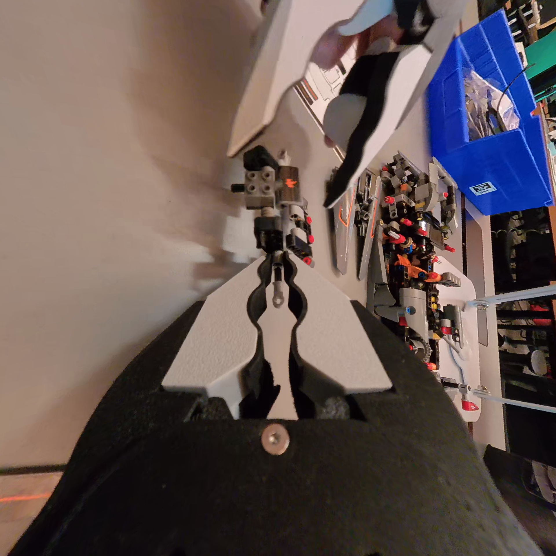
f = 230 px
Input: Where along the depth axis is the spot at pixel (380, 383), counting from the camera? In cm, please. Roughly is fine. Answer in a sentence.
Output: The z-distance from the camera to the spot at pixel (380, 383) is 6cm.
Input: how about the spot at pixel (58, 275), is it farther than 8cm from the camera
Output: yes
Input: Find out if the spot at pixel (506, 0) is farther than 110cm from the camera
Output: yes
Input: From the spot at pixel (112, 348), how far is the spot at pixel (506, 239)? In cm, please. Roughly is fine. Answer in a sentence.
Output: The actual distance between the spot at pixel (112, 348) and the spot at pixel (506, 239) is close to 196cm.
